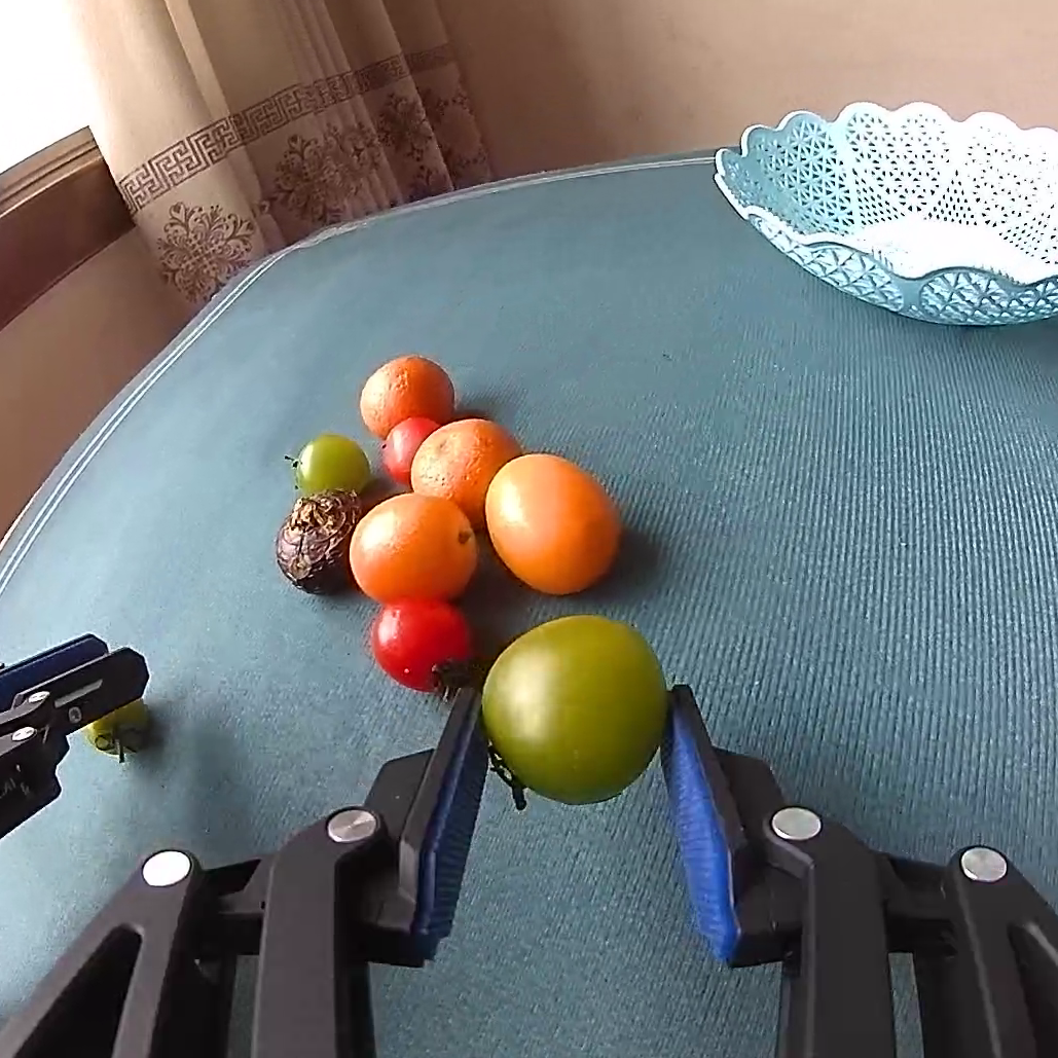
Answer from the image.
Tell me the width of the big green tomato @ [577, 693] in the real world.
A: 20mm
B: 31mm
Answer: B
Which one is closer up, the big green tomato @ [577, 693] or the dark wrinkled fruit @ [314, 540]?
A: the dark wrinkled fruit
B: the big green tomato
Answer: B
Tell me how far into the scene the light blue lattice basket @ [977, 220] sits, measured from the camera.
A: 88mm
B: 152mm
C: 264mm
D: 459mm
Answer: C
